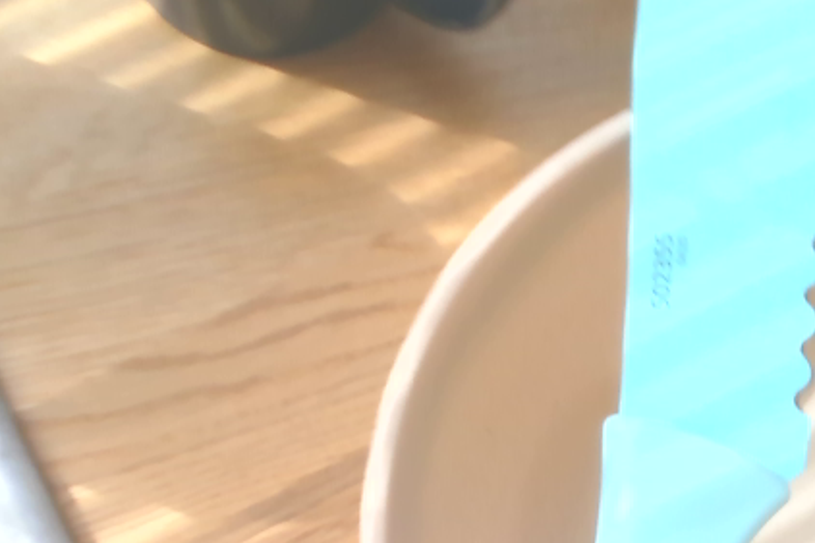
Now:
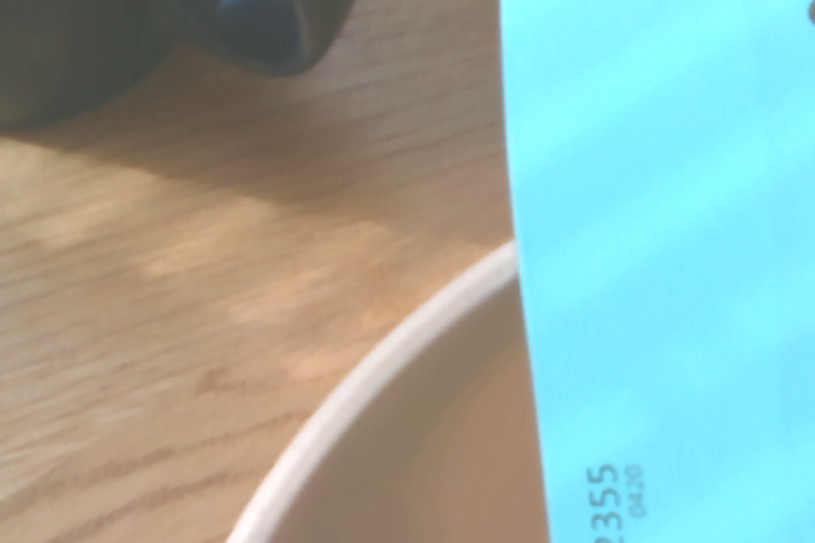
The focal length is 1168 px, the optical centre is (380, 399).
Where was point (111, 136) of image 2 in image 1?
[325, 67]
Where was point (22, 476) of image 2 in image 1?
[245, 293]
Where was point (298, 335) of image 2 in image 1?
[445, 216]
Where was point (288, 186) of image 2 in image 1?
[447, 112]
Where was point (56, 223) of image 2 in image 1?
[283, 123]
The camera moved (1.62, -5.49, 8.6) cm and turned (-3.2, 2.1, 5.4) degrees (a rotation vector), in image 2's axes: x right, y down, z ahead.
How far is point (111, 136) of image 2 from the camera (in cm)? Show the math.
Same point in image 1: (325, 67)
Lens distortion: small
With the camera's turn undone = (325, 67) rotated by (3.2, -2.1, -5.4) degrees = (246, 3)
Disparity in x = 246 − 111 = 135 px
Pixels from centre = 246 − 380 = -134 px
Depth = (focal length × move right − pixels from centre × move ahead) ÷ disparity = (1168 × 1.62 − (-134) × 8.6) ÷ 135 = (1892.16 − (-1152.4)) ÷ 135 = 3044.56 ÷ 135 = 22.6 cm
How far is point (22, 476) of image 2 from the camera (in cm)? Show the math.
Same point in image 1: (245, 293)
Lens distortion: small
With the camera's turn undone = (245, 293) rotated by (3.2, -2.1, -5.4) degrees = (188, 242)
Disparity in y = 242 − 476 = -234 px
Pixels from centre = 242 − 399 = -157 px
Depth = (focal length × move down − pixels from centre × move ahead) ÷ disparity = (1168 × (-5.49) − (-157) × 8.6) ÷ (-234) = (-6412.32 − (-1350.2)) ÷ (-234) = -5062.12 ÷ (-234) = 21.6 cm
